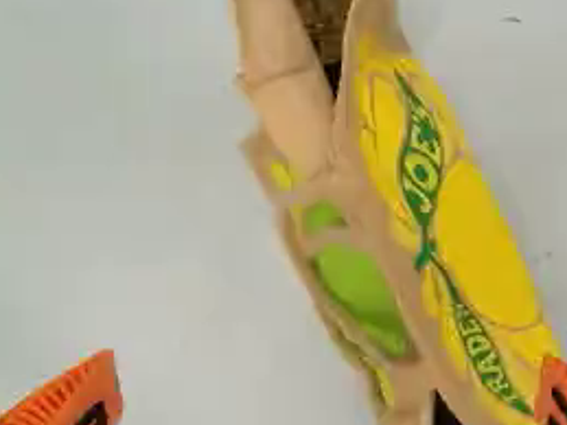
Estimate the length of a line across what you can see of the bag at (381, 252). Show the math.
Real span ~ 21.6 cm
Opposite edges: (298, 272), (505, 224)
Span in the image = sqrt((505 - 298)**2 + (272 - 224)**2) = 212 px
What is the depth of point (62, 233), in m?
0.68
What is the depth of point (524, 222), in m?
0.61
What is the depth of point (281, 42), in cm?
33.7
